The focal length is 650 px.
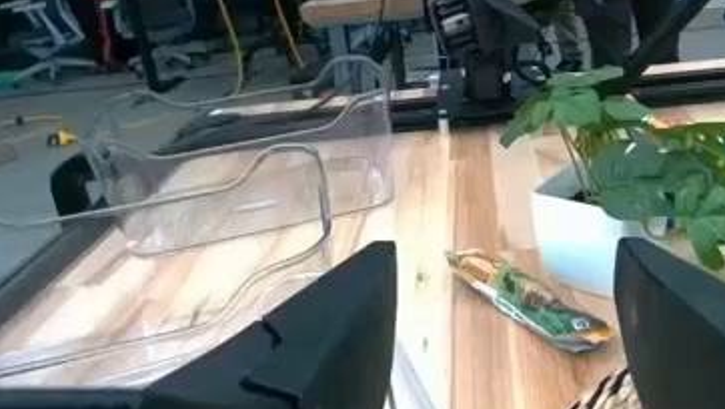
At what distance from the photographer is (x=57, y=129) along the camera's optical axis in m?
3.871

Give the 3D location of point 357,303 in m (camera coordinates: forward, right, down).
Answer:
(0.083, 0.000, 0.012)

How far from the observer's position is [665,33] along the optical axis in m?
0.686

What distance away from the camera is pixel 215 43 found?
164.77 inches

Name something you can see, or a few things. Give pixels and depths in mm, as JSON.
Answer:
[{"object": "green-brown bar", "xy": [531, 299], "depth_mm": 404}, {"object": "plant", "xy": [657, 173], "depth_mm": 335}]

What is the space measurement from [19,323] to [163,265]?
10.3 centimetres

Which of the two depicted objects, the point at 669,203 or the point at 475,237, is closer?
the point at 669,203

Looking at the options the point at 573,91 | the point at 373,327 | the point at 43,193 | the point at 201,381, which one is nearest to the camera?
the point at 201,381

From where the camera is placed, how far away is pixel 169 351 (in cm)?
43.4

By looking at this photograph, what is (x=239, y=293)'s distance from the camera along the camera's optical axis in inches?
19.12

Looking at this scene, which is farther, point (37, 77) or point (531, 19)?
point (37, 77)

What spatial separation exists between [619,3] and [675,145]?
26.5 cm

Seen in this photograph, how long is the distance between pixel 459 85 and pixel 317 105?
19.1 cm

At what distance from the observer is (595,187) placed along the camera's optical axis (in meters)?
0.366

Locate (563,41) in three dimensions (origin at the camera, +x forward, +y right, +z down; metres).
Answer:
(0.588, 0.191, -0.155)

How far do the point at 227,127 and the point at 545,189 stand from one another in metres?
0.535

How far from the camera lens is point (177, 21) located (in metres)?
4.169

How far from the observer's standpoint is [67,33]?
448.5 centimetres
